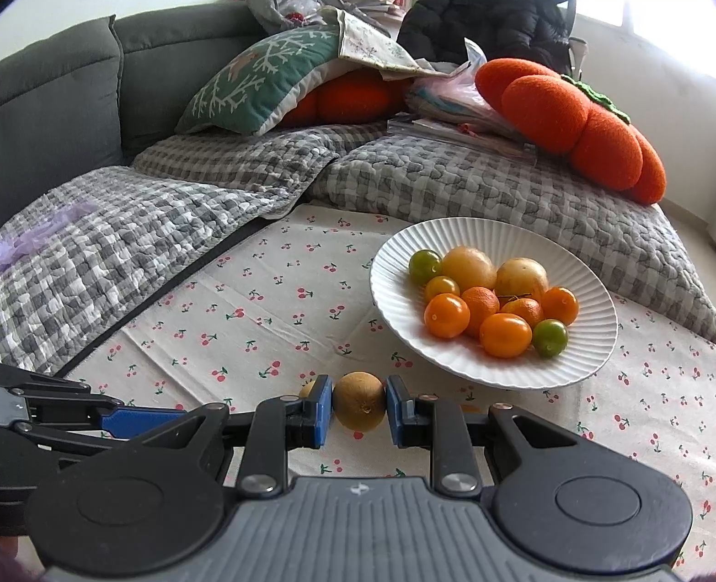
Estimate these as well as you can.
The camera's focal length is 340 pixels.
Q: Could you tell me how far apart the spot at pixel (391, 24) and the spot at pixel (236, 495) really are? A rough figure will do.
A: approximately 58 inches
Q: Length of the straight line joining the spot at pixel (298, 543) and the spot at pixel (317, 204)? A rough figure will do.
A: approximately 18 inches
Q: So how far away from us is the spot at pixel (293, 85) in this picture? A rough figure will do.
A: approximately 19 inches
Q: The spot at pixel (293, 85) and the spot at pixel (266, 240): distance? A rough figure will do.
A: approximately 11 inches
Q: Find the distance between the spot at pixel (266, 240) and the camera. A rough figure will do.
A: approximately 15 inches
